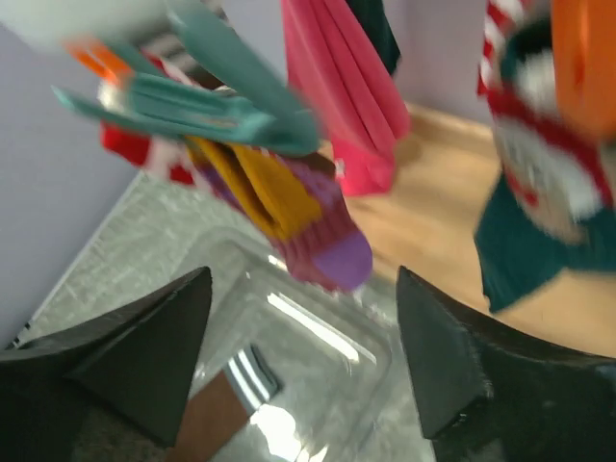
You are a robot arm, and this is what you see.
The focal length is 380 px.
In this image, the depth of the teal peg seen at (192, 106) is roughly 13.1 cm.
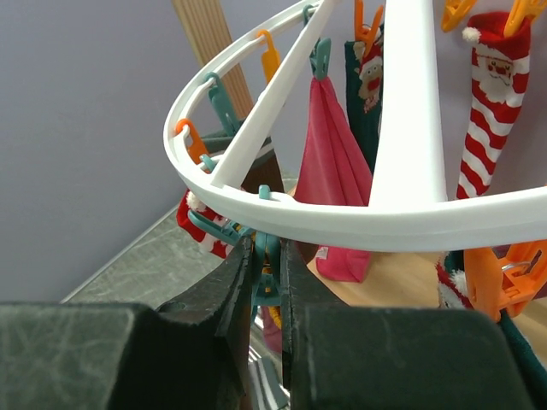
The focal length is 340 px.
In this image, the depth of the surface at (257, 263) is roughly 13.7 cm.
